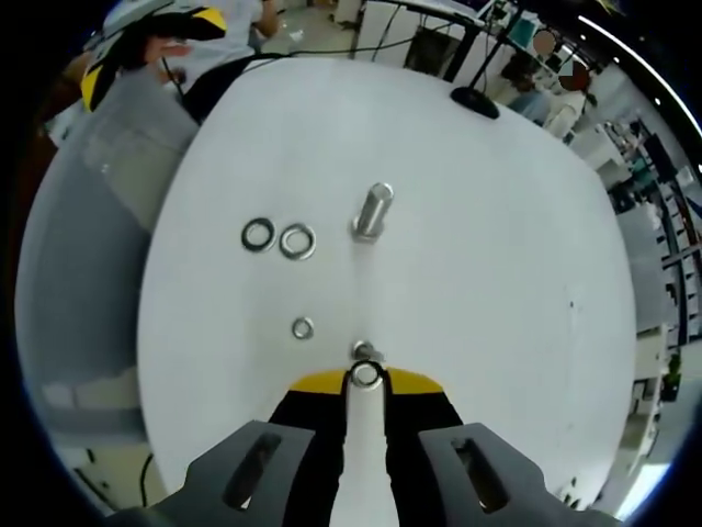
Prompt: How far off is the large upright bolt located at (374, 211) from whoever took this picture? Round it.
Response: Approximately 18 cm

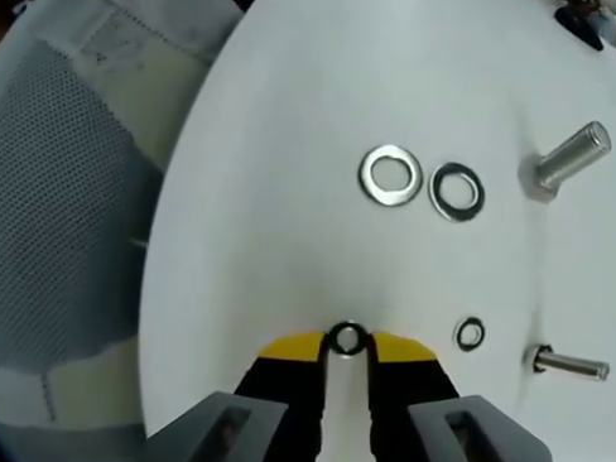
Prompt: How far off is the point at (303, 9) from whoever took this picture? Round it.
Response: Approximately 18 cm

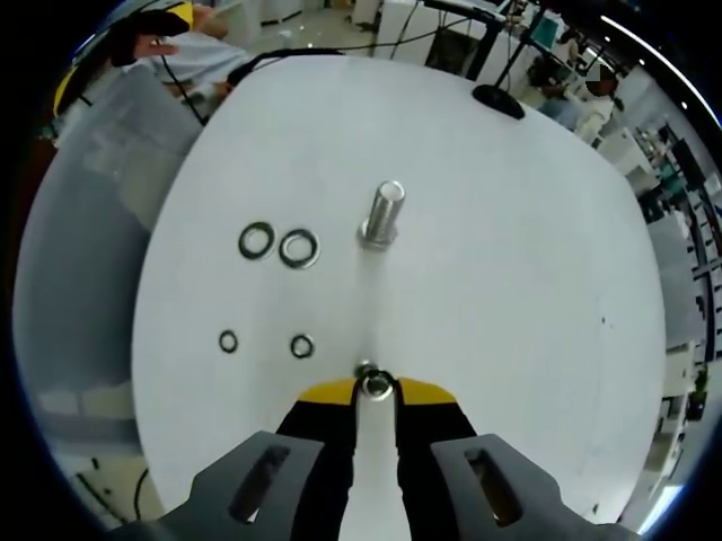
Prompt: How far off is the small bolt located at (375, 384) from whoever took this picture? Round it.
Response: Approximately 12 cm

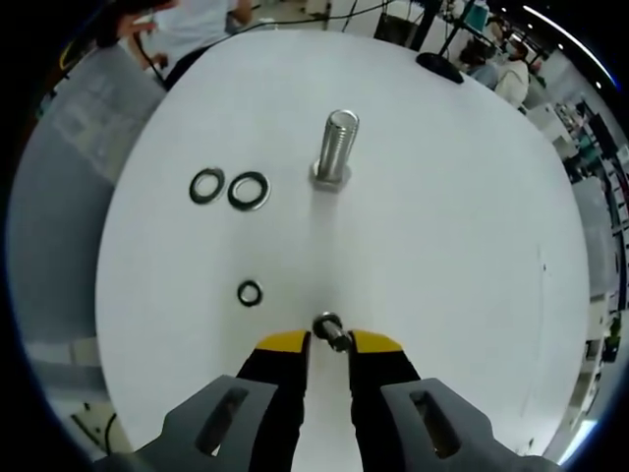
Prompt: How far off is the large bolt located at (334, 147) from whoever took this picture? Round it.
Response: Approximately 12 cm

